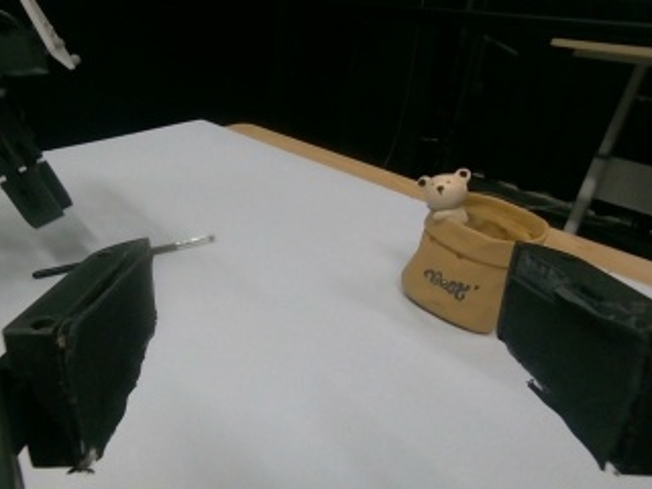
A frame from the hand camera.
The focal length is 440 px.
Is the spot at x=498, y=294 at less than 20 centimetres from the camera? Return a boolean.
false
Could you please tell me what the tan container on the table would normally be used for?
Holding small items or a plant
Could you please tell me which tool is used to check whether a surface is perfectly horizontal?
A spirit level
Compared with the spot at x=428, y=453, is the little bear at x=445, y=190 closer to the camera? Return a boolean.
false
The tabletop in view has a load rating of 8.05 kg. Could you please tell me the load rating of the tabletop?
The tabletop's load rating is 8.05 kg.
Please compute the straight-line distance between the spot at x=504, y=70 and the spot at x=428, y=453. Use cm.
212.3 centimetres
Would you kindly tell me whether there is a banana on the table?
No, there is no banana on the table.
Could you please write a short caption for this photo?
Black gripper fingers reach over a white tabletop holding a small decorative pot and a thin, dark-handled tool.
